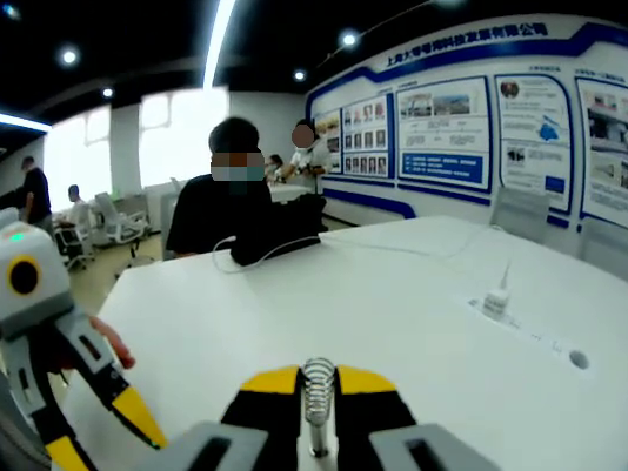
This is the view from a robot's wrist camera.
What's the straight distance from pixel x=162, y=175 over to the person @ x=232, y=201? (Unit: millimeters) 3812
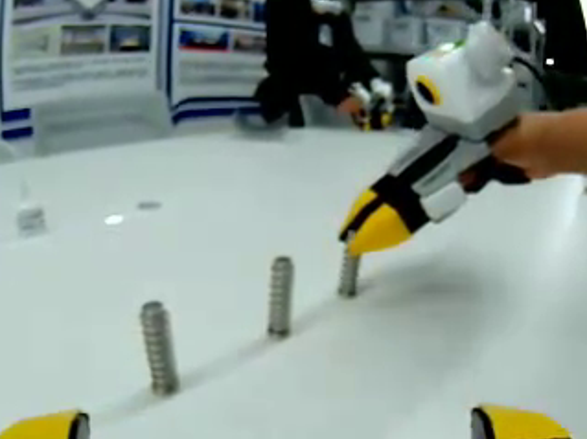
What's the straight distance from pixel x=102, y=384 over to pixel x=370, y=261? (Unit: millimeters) 274
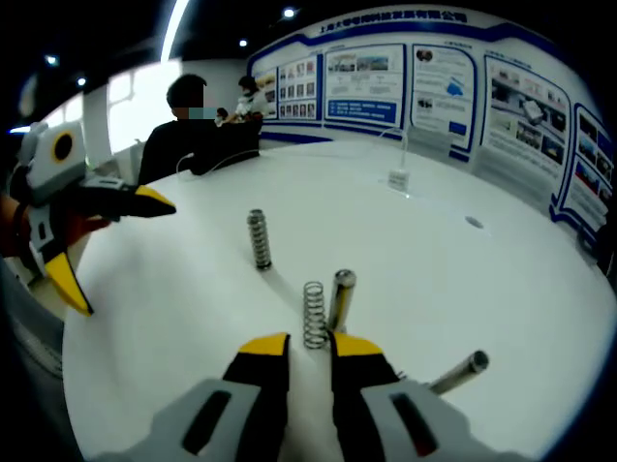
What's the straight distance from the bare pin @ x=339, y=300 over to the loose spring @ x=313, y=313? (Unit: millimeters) 50
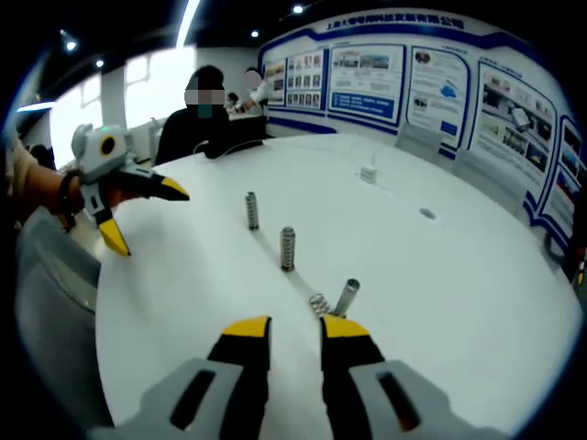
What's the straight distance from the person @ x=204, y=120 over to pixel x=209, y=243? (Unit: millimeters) 881
